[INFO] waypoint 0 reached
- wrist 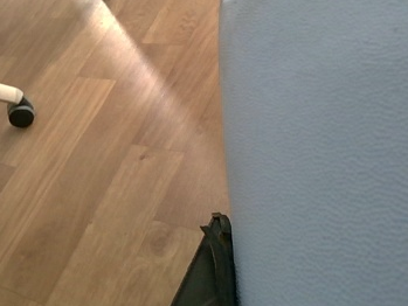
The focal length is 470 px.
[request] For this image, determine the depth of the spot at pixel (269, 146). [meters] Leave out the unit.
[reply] 0.071
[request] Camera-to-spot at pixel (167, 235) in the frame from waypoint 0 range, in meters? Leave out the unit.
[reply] 0.737
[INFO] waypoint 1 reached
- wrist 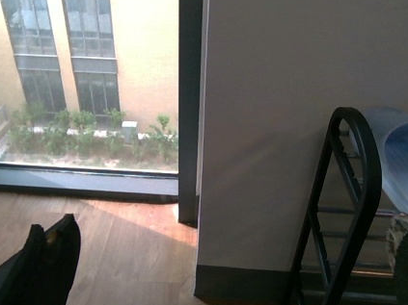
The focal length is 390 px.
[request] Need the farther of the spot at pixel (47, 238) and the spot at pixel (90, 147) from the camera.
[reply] spot at pixel (90, 147)
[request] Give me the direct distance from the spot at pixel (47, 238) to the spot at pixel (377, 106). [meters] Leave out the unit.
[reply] 0.537
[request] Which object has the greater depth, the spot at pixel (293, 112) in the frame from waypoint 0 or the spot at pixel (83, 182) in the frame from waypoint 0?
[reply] spot at pixel (83, 182) in the frame from waypoint 0
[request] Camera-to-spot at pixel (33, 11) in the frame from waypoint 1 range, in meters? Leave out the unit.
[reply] 0.854
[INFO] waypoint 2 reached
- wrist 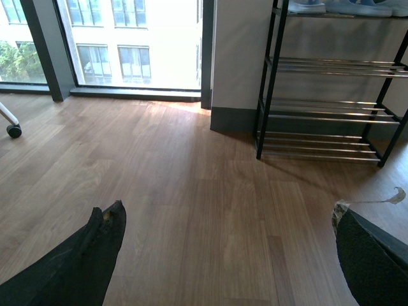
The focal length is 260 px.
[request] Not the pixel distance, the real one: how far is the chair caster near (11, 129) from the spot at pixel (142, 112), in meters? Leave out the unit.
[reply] 0.608
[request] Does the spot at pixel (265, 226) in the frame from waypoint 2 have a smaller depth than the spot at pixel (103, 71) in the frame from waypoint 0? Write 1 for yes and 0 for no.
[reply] 1
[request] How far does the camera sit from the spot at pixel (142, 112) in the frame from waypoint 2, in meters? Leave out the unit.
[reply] 1.415
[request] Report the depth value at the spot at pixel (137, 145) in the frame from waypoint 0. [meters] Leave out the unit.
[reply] 0.870
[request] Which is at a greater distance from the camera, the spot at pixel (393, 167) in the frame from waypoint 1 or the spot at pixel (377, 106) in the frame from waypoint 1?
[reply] spot at pixel (377, 106) in the frame from waypoint 1
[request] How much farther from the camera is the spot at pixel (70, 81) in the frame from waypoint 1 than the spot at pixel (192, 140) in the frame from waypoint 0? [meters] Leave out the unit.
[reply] 0.139
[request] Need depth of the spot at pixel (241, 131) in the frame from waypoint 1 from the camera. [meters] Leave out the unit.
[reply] 0.577
